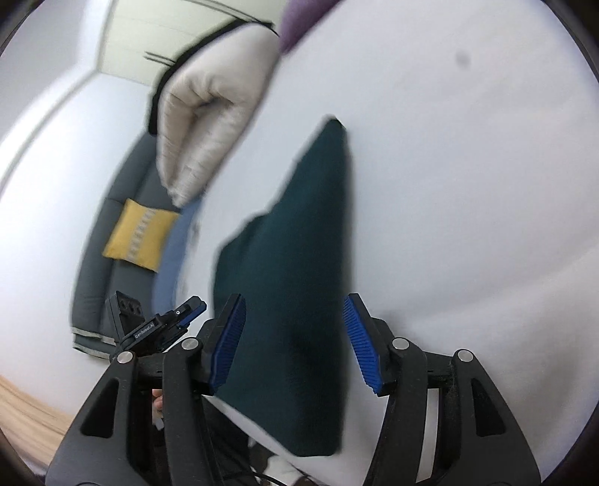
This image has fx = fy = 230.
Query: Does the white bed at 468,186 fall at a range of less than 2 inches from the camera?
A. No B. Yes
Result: A
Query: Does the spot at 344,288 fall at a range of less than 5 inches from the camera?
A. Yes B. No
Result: B
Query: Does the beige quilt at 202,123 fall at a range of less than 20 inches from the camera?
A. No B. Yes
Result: A
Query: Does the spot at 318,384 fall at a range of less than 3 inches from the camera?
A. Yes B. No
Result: B
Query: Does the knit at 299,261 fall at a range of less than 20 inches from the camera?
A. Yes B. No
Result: A
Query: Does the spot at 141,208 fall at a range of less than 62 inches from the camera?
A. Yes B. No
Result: A
